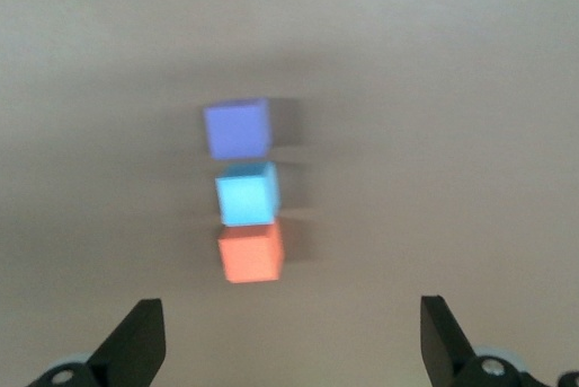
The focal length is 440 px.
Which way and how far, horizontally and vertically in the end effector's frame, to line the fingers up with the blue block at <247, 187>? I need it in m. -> Left by 0.08 meters / down by 0.04 meters
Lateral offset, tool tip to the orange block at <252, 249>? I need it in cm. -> Left by 7 centimeters
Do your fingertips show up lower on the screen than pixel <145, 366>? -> No
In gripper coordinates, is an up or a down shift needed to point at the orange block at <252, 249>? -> Down
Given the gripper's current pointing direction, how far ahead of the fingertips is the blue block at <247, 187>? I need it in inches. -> ~15 inches
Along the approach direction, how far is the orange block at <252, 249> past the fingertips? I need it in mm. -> ~380 millimeters
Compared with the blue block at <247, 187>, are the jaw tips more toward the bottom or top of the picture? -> Bottom
